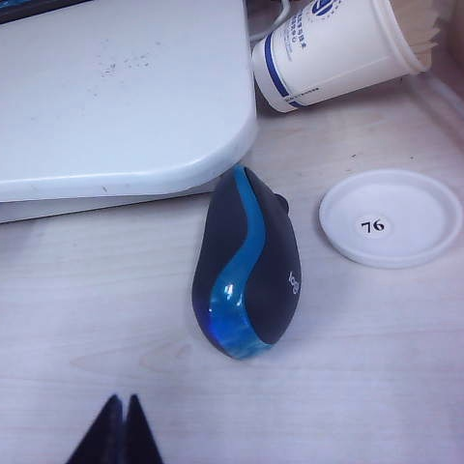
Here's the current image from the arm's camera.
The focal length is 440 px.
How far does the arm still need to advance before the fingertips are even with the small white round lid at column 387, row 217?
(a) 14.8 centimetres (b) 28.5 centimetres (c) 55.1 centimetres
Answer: (a) 14.8 centimetres
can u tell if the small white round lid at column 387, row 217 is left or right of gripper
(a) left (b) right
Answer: (b) right
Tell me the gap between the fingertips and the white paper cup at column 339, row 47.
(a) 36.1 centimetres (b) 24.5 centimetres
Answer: (b) 24.5 centimetres
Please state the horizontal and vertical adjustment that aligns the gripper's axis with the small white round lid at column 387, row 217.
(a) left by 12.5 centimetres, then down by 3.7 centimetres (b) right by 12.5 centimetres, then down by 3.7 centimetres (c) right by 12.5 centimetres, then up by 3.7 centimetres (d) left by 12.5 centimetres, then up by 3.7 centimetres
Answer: (b) right by 12.5 centimetres, then down by 3.7 centimetres
